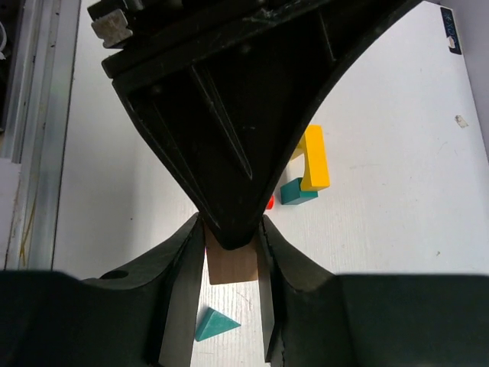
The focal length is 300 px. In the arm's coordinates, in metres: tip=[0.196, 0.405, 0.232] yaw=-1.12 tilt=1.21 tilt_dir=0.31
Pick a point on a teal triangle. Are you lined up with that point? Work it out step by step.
Teal triangle: pixel (215, 324)
Going straight down, the gripper lands at: (232, 221)
Offset right in the picture ≈ 0.043 m, after correcting for the viewing angle (in raw pixels, the point is left of the landing spot)
Offset up in the picture ≈ -0.075 m
Picture right, in the arm's axes = (cos(yaw), sin(yaw)) = (cos(-1.12), sin(-1.12)) = (0.436, -0.900)
Picture up, in the arm's axes = (-sin(yaw), cos(yaw)) = (0.900, 0.436)
Move = offset right * picture right + offset up * picture up = 0.043 * (0.436, -0.900) + (-0.075) * (0.900, 0.436) = (-0.049, -0.071) m
Goal = tip + move = (0.196, 0.405) + (-0.049, -0.071) = (0.147, 0.334) m
Length of the move = sqrt((-0.049)^2 + (-0.071)^2) = 0.086 m
Lined up (within 0.02 m)? 0.086 >= 0.02, so no
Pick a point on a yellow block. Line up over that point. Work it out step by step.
Yellow block: pixel (315, 180)
Going straight down, the gripper lands at: (232, 221)
Offset right in the picture ≈ 0.137 m
Offset up in the picture ≈ 0.079 m
Picture right, in the arm's axes = (cos(yaw), sin(yaw)) = (cos(-1.12), sin(-1.12)) = (0.436, -0.900)
Picture up, in the arm's axes = (-sin(yaw), cos(yaw)) = (0.900, 0.436)
Move = offset right * picture right + offset up * picture up = 0.137 * (0.436, -0.900) + 0.079 * (0.900, 0.436) = (0.131, -0.089) m
Goal = tip + move = (0.196, 0.405) + (0.131, -0.089) = (0.327, 0.316) m
Length of the move = sqrt(0.131^2 + (-0.089)^2) = 0.158 m
Already lined up (within 0.02 m)? 0.158 >= 0.02, so no
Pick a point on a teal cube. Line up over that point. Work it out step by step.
Teal cube: pixel (293, 195)
Going straight down, the gripper lands at: (232, 221)
Offset right in the picture ≈ 0.133 m
Offset up in the picture ≈ 0.072 m
Picture right, in the arm's axes = (cos(yaw), sin(yaw)) = (cos(-1.12), sin(-1.12)) = (0.436, -0.900)
Picture up, in the arm's axes = (-sin(yaw), cos(yaw)) = (0.900, 0.436)
Move = offset right * picture right + offset up * picture up = 0.133 * (0.436, -0.900) + 0.072 * (0.900, 0.436) = (0.123, -0.088) m
Goal = tip + move = (0.196, 0.405) + (0.123, -0.088) = (0.319, 0.317) m
Length of the move = sqrt(0.123^2 + (-0.088)^2) = 0.151 m
Already lined up (within 0.02 m)? 0.151 >= 0.02, so no
